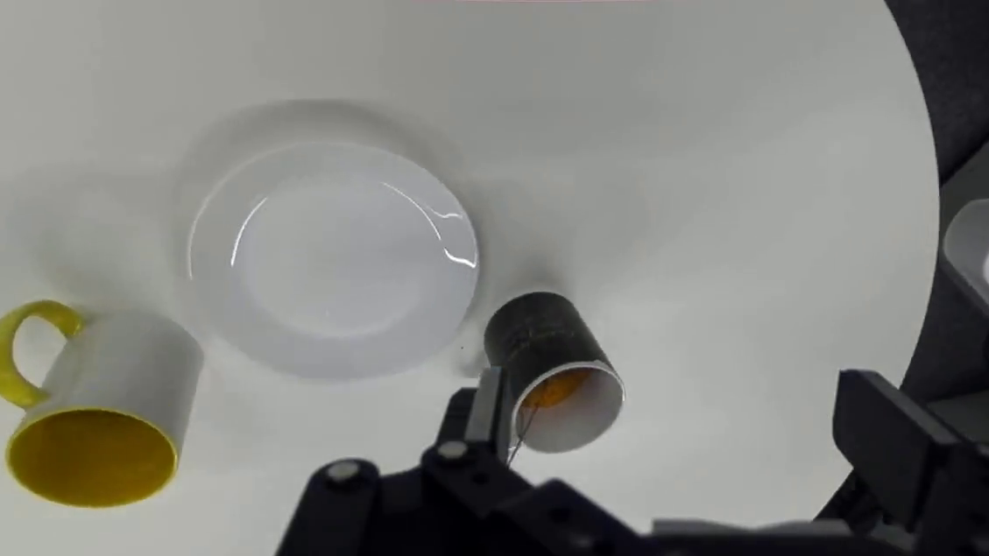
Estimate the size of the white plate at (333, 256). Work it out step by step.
Actual size ≈ 18.6 cm
Edges: (188, 260), (476, 260)
Apparent size = 476 − 188 = 288 px
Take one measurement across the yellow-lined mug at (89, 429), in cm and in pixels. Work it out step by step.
Actual size ≈ 11.7 cm
Edges: (80, 505), (104, 315)
Apparent size = √((104 − 80)² + (505 − 315)²) = 192 px
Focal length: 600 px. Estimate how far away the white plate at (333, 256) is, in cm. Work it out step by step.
Distance = focal length × actual size ÷ apparent size = 600 × 18.6 ÷ 288 = 38.8 cm
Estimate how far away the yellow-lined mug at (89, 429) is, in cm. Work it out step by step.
Distance = focal length × actual size ÷ apparent size = 600 × 11.7 ÷ 192 = 36.6 cm
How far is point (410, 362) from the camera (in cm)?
48.0
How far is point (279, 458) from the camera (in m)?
0.504
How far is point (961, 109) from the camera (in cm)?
143.8
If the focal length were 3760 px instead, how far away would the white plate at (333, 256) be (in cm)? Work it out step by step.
Distance = focal length × actual size ÷ apparent size = 3760 × 18.6 ÷ 288 = 242.8 cm
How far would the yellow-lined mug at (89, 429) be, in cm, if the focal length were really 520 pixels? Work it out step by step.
Distance = focal length × actual size ÷ apparent size = 520 × 11.7 ÷ 192 = 31.7 cm
